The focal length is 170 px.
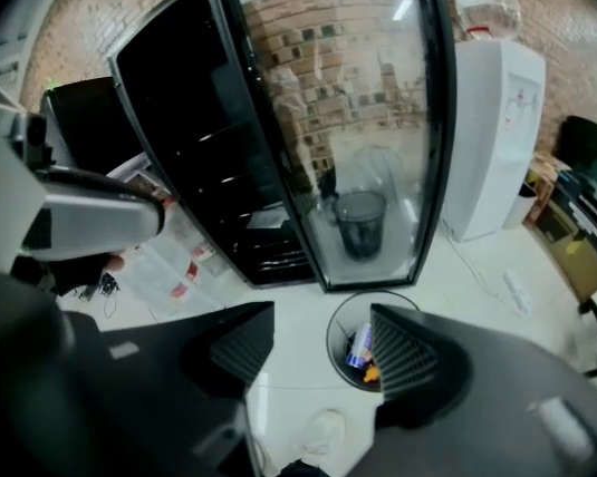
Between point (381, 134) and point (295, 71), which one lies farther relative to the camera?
point (381, 134)

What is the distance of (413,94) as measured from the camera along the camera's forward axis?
19.8 cm

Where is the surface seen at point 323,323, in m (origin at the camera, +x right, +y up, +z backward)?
(0.090, -0.336, -0.622)

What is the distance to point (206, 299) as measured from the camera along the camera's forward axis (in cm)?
78.5

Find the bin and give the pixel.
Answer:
(335,336)

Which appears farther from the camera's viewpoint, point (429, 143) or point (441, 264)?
point (441, 264)

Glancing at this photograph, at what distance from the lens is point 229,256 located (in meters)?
0.661

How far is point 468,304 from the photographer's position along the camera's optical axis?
0.430 metres

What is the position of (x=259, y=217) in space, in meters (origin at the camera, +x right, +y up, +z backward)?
(-0.188, 0.097, -0.800)

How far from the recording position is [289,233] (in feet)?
2.329

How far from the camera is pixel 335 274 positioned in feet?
1.990

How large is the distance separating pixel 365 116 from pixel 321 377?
0.752 meters

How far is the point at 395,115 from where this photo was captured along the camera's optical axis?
0.767ft

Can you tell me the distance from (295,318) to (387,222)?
20.79 inches

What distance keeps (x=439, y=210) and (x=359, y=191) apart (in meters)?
0.202

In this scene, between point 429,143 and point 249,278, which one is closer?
point 429,143

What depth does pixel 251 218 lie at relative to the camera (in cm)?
81.5

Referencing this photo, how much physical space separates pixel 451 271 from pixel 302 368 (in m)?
0.705
